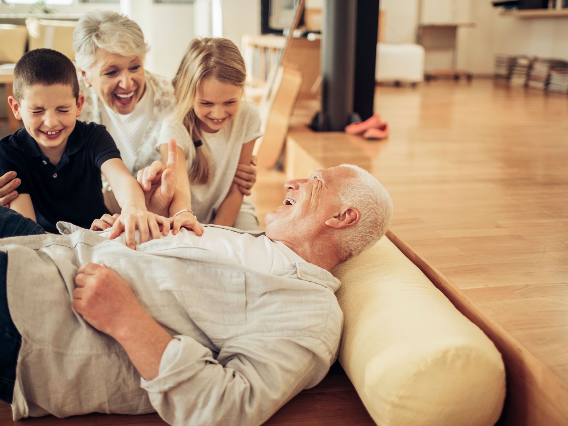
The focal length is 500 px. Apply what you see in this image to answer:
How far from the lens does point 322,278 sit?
1162 mm

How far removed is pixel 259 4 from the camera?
6816mm

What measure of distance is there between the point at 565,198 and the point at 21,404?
75.6 inches

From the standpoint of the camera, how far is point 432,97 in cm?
547

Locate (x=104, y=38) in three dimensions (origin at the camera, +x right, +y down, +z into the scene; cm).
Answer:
(-56, -54, 153)

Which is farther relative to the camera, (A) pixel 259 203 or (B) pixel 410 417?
(A) pixel 259 203

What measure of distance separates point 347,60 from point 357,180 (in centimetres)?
229

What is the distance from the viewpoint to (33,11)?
6388 mm

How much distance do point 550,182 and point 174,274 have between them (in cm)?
179

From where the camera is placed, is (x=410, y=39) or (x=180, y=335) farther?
(x=410, y=39)

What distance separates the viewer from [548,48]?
21.7 ft

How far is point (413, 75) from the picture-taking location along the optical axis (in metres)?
6.85

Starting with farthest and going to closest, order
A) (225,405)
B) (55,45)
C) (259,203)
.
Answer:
(55,45) > (259,203) > (225,405)

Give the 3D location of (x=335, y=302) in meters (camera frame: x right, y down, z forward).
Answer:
(0.12, 0.20, 1.13)

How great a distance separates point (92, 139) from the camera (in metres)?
1.50

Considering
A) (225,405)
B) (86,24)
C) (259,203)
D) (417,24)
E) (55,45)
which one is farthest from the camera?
(417,24)

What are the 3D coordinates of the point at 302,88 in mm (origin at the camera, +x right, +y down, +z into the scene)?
(174, -1168, 4644)

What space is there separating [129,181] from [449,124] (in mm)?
2895

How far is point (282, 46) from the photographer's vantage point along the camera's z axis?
4063 millimetres

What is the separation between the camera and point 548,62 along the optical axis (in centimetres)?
599

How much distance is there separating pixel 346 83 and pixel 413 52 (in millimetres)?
3872

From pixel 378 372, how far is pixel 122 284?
548mm

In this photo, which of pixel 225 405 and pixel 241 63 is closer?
pixel 225 405
